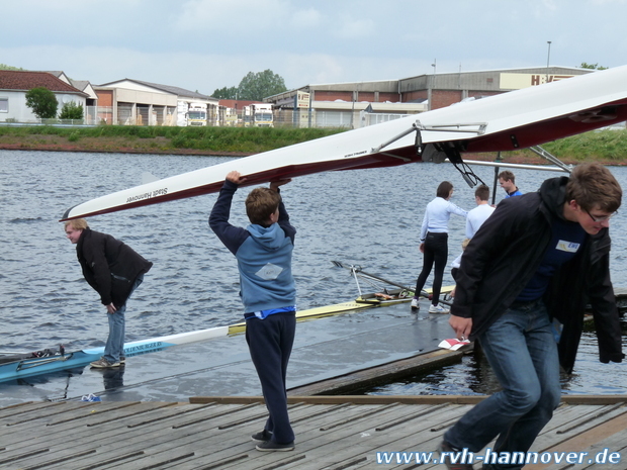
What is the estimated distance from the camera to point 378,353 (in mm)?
10023

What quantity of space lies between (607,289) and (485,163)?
5.00 metres

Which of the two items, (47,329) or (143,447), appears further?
(47,329)

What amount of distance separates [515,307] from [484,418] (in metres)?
0.64

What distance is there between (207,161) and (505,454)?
58727 millimetres

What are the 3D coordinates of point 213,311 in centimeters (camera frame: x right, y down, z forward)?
(-224, 173, 1712)

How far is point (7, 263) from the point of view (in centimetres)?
2197

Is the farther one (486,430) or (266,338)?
(266,338)

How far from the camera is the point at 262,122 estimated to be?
250 ft

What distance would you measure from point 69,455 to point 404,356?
5.46 m

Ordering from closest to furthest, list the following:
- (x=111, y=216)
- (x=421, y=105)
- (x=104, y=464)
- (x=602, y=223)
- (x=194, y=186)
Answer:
(x=602, y=223) → (x=104, y=464) → (x=194, y=186) → (x=111, y=216) → (x=421, y=105)

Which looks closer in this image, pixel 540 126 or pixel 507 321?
pixel 507 321

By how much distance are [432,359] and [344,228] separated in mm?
22767

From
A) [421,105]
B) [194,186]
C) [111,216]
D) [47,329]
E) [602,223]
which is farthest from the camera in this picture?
[421,105]

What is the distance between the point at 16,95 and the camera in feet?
255

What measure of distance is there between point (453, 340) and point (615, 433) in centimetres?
540

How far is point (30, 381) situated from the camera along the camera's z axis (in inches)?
346

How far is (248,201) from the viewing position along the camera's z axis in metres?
5.16

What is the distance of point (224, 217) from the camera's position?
526 cm

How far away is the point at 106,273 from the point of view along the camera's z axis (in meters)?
8.56

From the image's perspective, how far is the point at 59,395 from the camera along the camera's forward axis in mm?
8195

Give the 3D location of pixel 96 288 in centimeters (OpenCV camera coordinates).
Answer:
(-248, 61, 869)

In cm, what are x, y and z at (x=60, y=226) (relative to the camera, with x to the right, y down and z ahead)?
(-992, -32, 2980)
